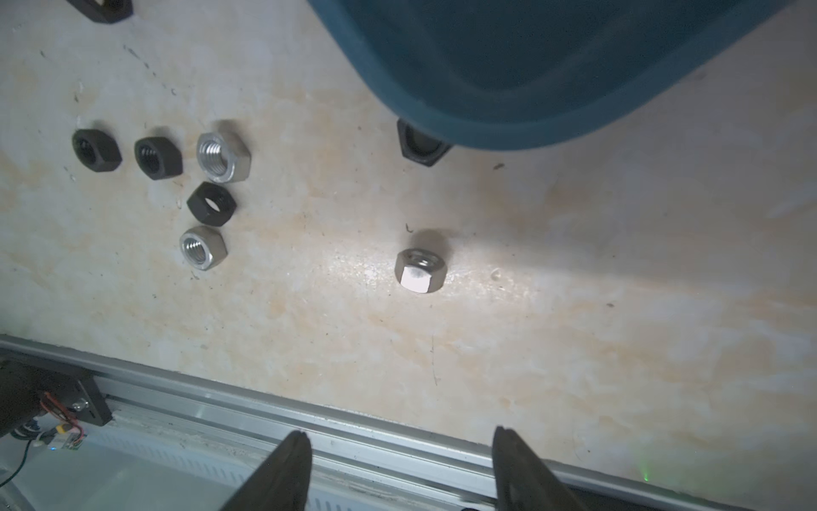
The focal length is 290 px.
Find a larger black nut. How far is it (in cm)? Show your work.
Pixel: (157, 153)
Endpoints: (137, 161), (180, 153)
Apparent size = sqrt((180 - 137)^2 + (161 - 153)^2) = 44 px
True size ≈ 2.5 cm
Distance from the camera = focal length * true size / apparent size = 290 * 2.5 / 44 = 16.5 cm
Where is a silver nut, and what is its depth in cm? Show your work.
Pixel: (421, 268)
Endpoints: (396, 264), (445, 277)
Apparent size = sqrt((445 - 396)^2 + (277 - 264)^2) = 51 px
True size ≈ 2.6 cm
Distance from the camera = focal length * true size / apparent size = 290 * 2.6 / 51 = 14.8 cm
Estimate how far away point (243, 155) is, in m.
0.155
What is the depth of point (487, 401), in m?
0.183
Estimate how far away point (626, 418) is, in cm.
16.1
